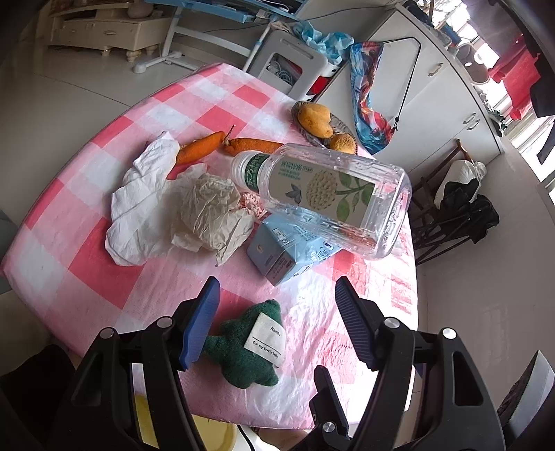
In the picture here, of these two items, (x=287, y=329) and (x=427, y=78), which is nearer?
(x=287, y=329)

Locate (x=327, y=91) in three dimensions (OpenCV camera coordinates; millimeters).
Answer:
(339, -887, 1189)

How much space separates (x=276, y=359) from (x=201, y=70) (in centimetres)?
48.7

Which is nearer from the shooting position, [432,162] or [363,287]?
[363,287]

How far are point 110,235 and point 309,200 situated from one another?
0.16m

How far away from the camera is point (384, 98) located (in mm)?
1047

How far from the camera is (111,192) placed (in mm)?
162

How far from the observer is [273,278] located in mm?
195

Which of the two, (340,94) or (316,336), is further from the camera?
(340,94)

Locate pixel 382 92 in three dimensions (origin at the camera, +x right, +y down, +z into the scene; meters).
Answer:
(0.661, -0.824, 1.026)

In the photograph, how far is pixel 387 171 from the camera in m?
0.12

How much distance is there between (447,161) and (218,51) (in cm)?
189.1

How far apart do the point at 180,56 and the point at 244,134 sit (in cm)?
165.9

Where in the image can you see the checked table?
(87, 257)

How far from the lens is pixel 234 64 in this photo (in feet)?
4.13

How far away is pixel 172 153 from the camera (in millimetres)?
194

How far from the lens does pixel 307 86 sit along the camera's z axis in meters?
1.13

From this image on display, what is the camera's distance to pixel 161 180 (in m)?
0.18
